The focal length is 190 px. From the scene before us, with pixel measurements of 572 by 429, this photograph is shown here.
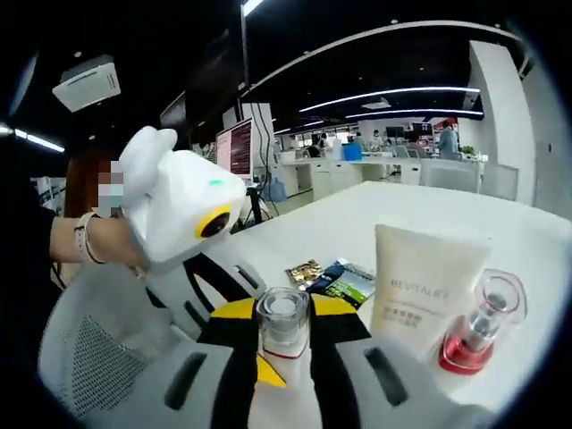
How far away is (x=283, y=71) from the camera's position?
112.77 inches

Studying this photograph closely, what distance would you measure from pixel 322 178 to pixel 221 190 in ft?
9.774

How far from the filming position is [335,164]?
8.828ft

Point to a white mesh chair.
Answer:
(98, 349)

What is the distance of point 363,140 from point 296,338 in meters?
5.445

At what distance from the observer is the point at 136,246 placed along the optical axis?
0.301ft

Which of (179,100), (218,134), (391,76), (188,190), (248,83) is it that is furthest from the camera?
(391,76)

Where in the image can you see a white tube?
[429, 290]

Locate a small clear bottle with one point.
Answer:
(283, 326)

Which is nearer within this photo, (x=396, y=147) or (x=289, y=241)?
(x=289, y=241)

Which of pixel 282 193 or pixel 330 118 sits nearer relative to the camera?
pixel 282 193

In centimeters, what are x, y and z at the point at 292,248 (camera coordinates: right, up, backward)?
(2.0, -8.4, -46.0)

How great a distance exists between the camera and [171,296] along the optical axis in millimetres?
97

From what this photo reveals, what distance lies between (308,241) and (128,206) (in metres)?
0.429

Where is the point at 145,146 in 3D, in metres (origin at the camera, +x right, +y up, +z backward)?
(-0.072, 0.035, -0.073)

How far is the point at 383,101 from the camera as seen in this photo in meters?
3.918

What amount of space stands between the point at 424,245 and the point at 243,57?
566 millimetres

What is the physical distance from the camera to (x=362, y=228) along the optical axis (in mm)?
496

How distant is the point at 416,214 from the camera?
1.676ft

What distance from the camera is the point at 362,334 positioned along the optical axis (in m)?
0.061
